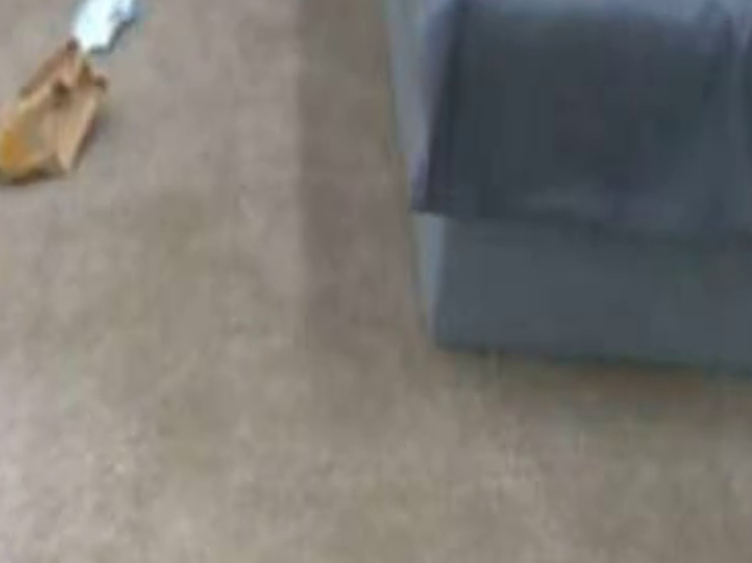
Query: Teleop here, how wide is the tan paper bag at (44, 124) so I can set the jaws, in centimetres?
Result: Approximately 9.0 cm
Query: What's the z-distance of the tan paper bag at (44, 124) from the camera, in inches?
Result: Approximately 44.6 in
